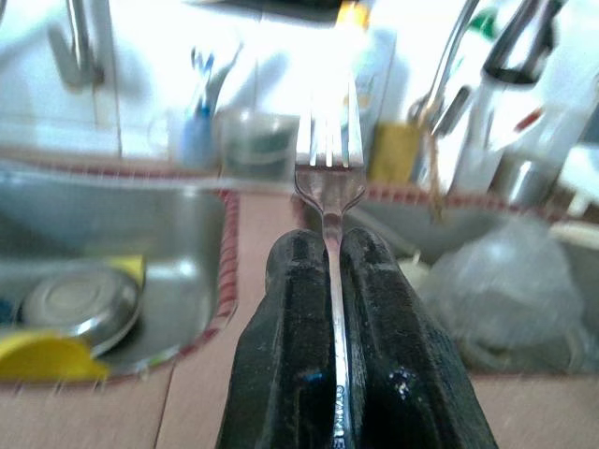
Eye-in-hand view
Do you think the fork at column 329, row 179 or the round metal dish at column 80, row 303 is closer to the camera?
fork
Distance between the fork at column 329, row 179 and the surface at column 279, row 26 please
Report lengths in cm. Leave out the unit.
43.9
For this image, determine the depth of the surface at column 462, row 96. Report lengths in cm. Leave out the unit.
49.1
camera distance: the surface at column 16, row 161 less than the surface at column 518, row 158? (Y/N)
Y.
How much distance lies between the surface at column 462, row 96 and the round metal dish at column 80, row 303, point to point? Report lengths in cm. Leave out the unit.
53.2
